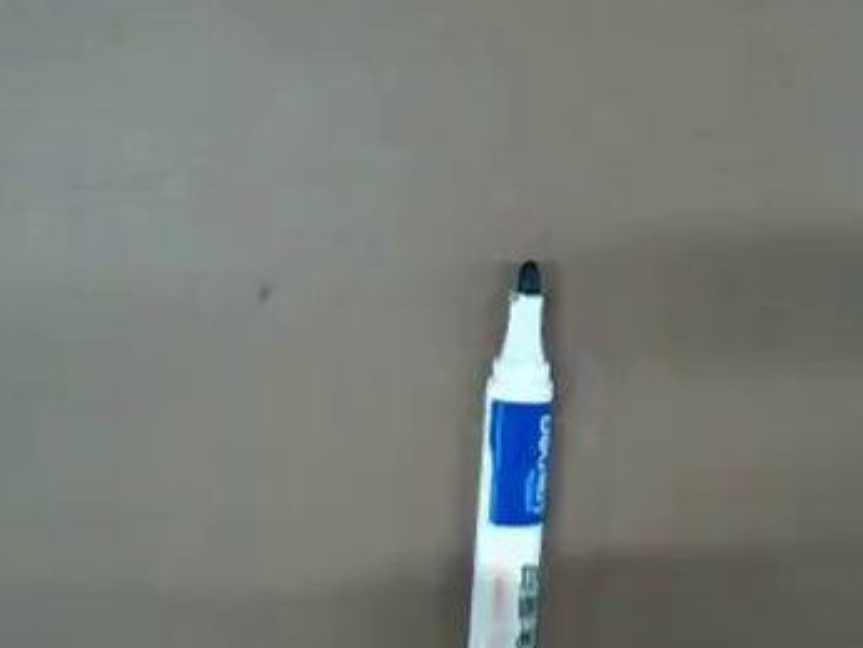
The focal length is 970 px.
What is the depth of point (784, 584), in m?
0.228
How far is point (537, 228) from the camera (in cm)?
21.6
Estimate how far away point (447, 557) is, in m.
0.227
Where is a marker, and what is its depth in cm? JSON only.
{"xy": [515, 449], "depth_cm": 21.1}
